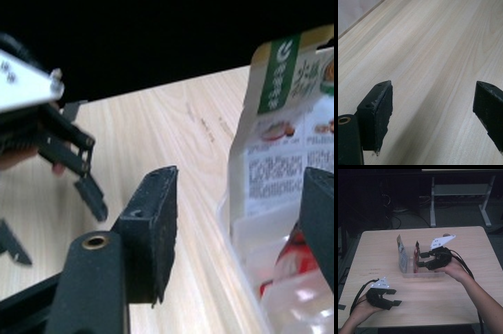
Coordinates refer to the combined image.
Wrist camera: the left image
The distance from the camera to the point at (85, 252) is 64 millimeters.
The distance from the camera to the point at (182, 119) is 422 millimeters.
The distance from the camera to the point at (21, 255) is 224 millimeters.
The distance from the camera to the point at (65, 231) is 321 millimeters.
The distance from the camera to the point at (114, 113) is 452 millimeters.
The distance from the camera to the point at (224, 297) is 247 millimeters.
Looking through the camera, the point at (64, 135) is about 261 millimeters away.
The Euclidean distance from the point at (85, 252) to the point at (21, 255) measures 185 millimeters.
